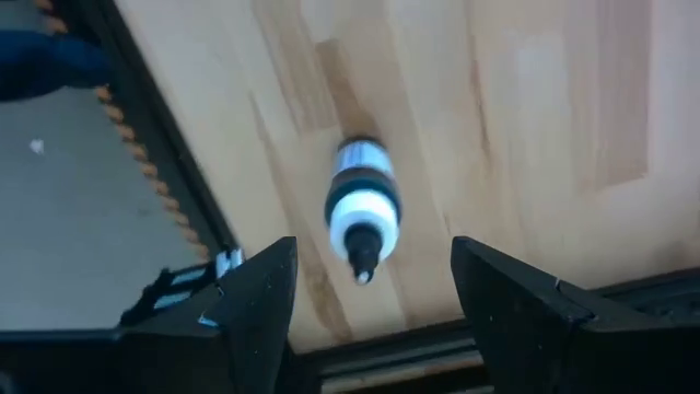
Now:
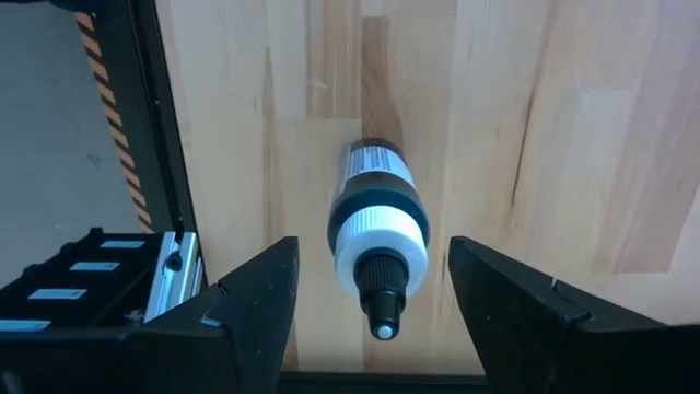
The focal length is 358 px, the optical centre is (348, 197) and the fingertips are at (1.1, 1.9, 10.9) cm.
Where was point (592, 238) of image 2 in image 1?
[567, 167]
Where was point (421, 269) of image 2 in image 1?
[394, 232]
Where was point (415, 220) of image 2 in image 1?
[386, 195]
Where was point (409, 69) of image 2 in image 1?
[365, 74]
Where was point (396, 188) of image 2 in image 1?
[367, 176]
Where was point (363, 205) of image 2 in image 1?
[344, 194]
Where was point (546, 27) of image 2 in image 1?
[467, 6]
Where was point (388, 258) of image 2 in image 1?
[365, 228]
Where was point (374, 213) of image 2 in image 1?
[352, 199]
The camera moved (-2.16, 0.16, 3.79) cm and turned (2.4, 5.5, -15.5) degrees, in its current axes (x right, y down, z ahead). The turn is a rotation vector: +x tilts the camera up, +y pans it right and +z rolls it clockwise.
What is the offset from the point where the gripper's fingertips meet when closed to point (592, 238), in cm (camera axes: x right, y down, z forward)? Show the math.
In image 1: (567, 167)
Lens distortion: small
With the camera's turn undone = (567, 167) rotated by (-2.4, -5.5, 15.5) degrees = (521, 235)
Disparity in x = 521 - 592 = -71 px
Pixels from centre = 521 - 348 = 173 px
Depth = (focal length · move right - pixels from centre · move ahead) / disparity = (358 · (-2.16) - 173 · 3.79) / (-71) = (-773.28 - 655.67) / (-71) = -1428.95 / (-71) = 20.1 cm
Right of the camera ≈ 13.9 cm
Down from the camera ≈ 2.3 cm
From the fingertips = (right, down, depth) - fingertips = (13.9, 2.3, 20.1) - (1.1, 1.9, 10.9) = (12.8, 0.4, 9.2) cm
Between the fingers? no
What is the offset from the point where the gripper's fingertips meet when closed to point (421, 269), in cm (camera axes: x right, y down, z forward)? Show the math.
In image 1: (394, 232)
Lens distortion: small
With the camera's turn undone = (394, 232) rotated by (-2.4, -5.5, 15.5) degrees = (347, 253)
Disparity in x = 347 - 421 = -74 px
Pixels from centre = 347 - 348 = -1 px
Depth = (focal length · move right - pixels from centre · move ahead) / disparity = (358 · (-2.16) - (-1) · 3.79) / (-74) = (-773.28 - (-3.79)) / (-74) = -769.49 / (-74) = 10.4 cm
Right of the camera = (x - centre x) · depth / focal length = (421 - 348) · 10.4 / 358 = 2.1 cm
Down from the camera = (y - centre y) · depth / focal length = (269 - 197) · 10.4 / 358 = 2.1 cm
From the fingertips = (right, down, depth) - fingertips = (2.1, 2.1, 10.4) - (1.1, 1.9, 10.9) = (1.0, 0.2, -0.5) cm
Between the fingers? yes
